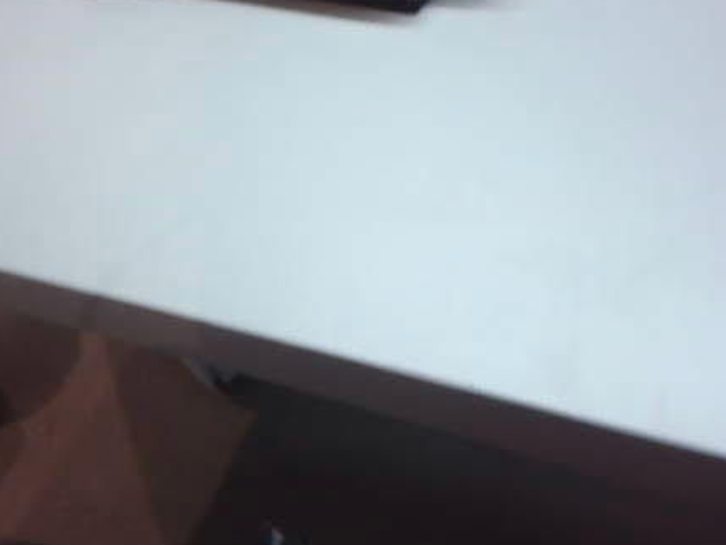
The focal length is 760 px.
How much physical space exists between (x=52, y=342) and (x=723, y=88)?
3.669ft

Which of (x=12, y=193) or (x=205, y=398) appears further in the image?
(x=205, y=398)

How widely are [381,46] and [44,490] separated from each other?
0.933 meters

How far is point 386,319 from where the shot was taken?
21.4 centimetres

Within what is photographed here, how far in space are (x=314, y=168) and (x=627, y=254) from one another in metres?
0.104

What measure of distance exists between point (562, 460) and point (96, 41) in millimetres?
255

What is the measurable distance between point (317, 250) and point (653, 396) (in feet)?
0.334

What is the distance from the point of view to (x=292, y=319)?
217 mm

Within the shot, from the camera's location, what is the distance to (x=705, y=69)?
267 mm

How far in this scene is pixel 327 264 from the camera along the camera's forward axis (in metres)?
0.229

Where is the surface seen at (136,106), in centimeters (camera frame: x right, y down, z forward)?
(-8.7, -6.4, 29.0)

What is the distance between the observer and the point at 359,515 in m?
0.948

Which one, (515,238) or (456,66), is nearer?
(515,238)

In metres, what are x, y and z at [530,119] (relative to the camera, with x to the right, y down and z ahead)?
(0.057, -0.052, 0.260)

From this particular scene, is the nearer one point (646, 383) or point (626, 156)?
point (646, 383)

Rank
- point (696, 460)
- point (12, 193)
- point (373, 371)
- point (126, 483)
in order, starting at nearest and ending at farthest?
point (696, 460)
point (373, 371)
point (12, 193)
point (126, 483)

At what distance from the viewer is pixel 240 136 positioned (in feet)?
0.893

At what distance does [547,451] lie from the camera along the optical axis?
0.657ft

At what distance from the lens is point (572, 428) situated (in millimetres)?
192

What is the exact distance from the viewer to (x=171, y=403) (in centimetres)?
108.8

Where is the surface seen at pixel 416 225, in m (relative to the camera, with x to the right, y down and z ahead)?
(0.017, -0.015, 0.235)

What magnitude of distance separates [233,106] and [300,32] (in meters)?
0.051

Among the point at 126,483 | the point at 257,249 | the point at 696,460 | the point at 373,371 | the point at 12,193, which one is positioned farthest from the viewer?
the point at 126,483
